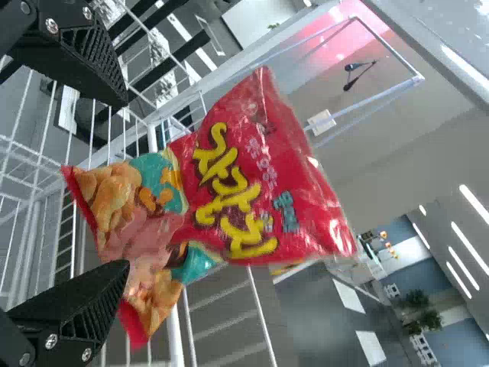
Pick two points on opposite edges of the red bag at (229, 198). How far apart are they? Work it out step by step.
Physical size ≈ 11.7 cm
Edges: (183, 222), (312, 157)
Size in pixels = √((312 − 183)² + (222 − 157)²) = 144 px
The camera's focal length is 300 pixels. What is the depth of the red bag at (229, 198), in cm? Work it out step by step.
Distance from the camera = focal length × physical size / size in pixels = 300 × 11.7 / 144 = 24.4 cm
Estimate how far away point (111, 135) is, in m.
1.894
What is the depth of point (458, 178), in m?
1.667
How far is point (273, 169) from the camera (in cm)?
23.5
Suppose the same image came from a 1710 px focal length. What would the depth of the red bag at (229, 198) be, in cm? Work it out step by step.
Distance from the camera = focal length × physical size / size in pixels = 1710 × 11.7 / 144 = 138.9 cm
